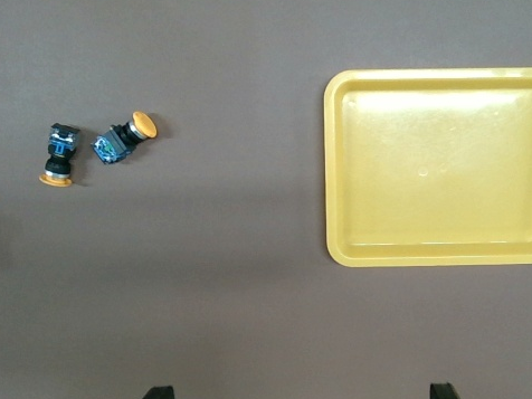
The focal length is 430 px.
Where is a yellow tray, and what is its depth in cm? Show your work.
Pixel: (447, 161)
Edge pixels: (451, 69), (454, 263)
Apparent size = √((454 − 451)² + (263 − 69)²) = 194 px
Real size ≈ 26.2 cm
Distance = focal length × real size / apparent size = 430 × 26.2 / 194 = 58.1 cm
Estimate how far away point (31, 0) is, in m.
0.56
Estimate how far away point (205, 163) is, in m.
0.61
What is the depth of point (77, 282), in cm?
65.0
